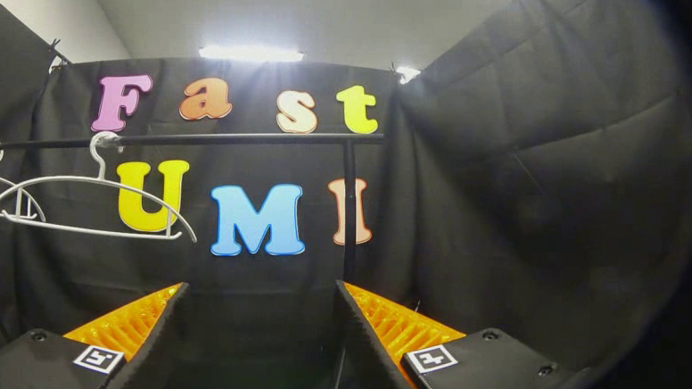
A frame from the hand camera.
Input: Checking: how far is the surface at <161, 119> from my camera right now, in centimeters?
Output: about 95.0 centimeters
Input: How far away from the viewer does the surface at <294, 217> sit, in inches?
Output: about 41.0 inches
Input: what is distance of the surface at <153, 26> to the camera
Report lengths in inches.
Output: about 76.8 inches
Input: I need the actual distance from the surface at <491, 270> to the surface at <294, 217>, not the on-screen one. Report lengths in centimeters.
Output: about 72.3 centimeters
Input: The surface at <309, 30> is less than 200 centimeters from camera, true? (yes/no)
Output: no
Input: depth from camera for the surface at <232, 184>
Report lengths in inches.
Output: about 39.0 inches
